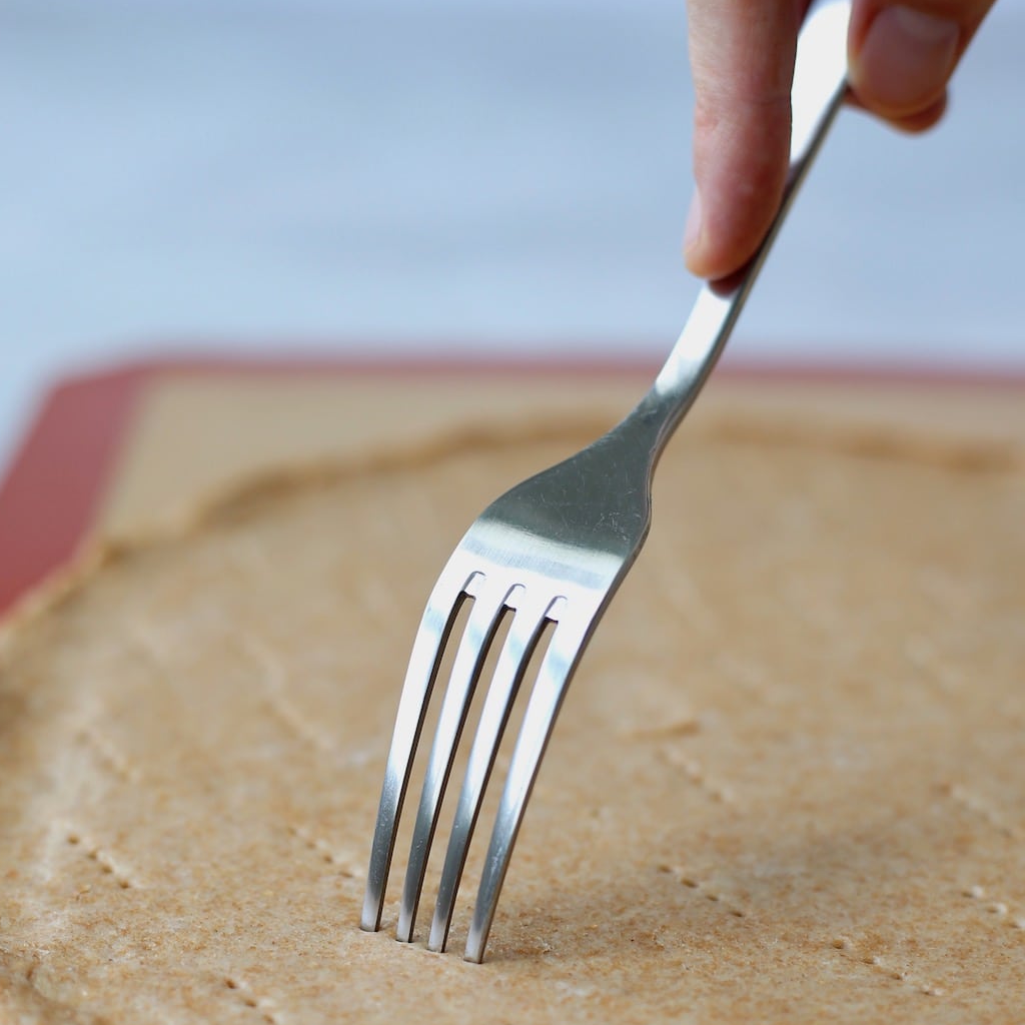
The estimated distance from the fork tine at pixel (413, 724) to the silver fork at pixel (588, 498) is 3.7 centimeters.
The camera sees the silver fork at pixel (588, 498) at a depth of 35.1 centimeters.
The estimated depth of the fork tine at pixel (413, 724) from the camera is 34.1 centimeters.
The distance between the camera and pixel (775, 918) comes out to 35.2 centimeters.
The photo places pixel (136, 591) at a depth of 44.4 centimeters.
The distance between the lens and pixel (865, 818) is 37.9 centimeters.
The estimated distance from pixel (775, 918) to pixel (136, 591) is 13.6 centimeters.
